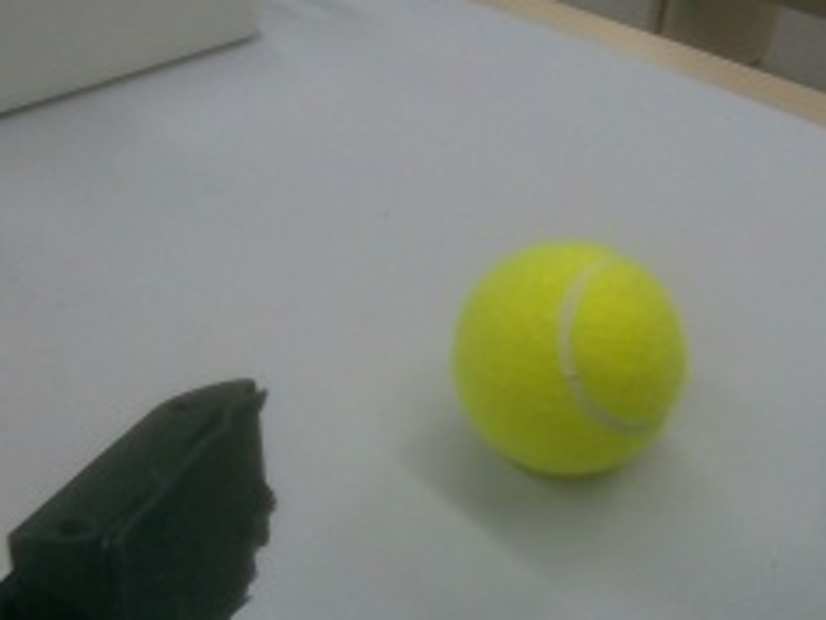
If I flick the ball sideways toward whichever left-or-right border of the image is closest, does it go right or left?
Answer: right
From the camera's own point of view, is the ball toward its left or right?
Answer: right
